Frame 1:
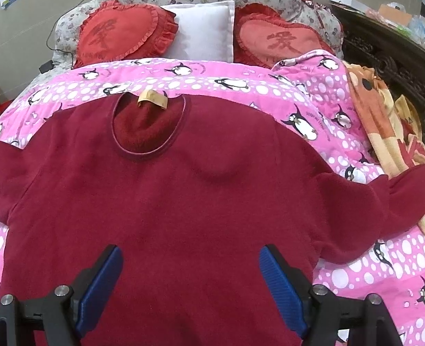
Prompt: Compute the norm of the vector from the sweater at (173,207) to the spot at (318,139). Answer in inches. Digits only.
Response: 8

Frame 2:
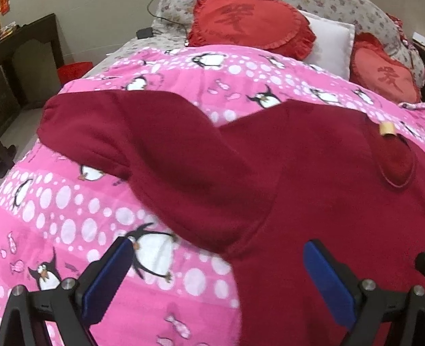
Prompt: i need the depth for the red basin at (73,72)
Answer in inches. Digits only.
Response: 44

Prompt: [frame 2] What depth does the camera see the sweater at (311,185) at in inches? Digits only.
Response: 7

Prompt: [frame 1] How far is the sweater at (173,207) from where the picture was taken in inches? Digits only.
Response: 8

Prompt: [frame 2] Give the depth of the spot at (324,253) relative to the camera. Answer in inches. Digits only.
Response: 3

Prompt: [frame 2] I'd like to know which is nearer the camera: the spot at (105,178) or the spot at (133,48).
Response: spot at (105,178)

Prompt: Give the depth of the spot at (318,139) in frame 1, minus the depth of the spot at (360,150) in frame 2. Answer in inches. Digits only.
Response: 3

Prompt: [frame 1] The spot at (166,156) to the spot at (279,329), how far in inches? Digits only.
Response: 8

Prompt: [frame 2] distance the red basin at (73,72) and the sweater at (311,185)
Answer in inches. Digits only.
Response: 63

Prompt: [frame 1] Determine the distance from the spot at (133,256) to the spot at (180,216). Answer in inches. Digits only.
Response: 2

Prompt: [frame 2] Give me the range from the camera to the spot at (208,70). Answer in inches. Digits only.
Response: 11

